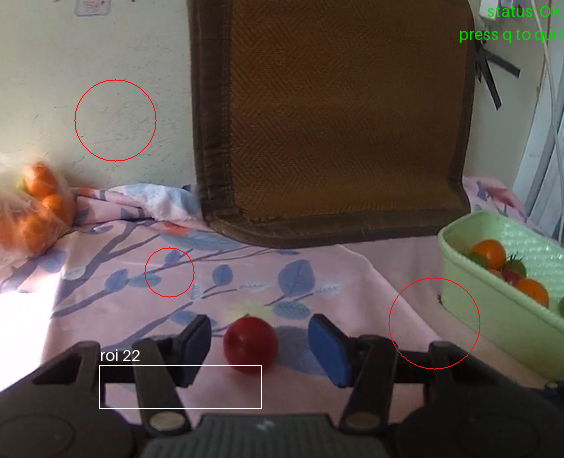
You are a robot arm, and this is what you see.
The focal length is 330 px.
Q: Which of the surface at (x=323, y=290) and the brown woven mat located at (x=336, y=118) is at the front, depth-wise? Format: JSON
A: {"result": "surface at (x=323, y=290)"}
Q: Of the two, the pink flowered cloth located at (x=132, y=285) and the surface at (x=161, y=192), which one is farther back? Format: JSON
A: {"result": "surface at (x=161, y=192)"}
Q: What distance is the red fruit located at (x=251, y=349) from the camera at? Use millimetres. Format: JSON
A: {"result_mm": 151}
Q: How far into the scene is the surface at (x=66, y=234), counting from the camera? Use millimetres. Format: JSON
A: {"result_mm": 255}
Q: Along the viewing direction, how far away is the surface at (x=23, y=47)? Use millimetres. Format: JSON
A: {"result_mm": 203}
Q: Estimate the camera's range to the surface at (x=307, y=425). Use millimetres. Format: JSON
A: {"result_mm": 56}
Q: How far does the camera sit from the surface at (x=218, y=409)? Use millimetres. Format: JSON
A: {"result_mm": 137}
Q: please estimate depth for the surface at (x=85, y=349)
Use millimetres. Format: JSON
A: {"result_mm": 81}
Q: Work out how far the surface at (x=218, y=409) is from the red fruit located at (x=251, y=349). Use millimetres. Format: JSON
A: {"result_mm": 34}
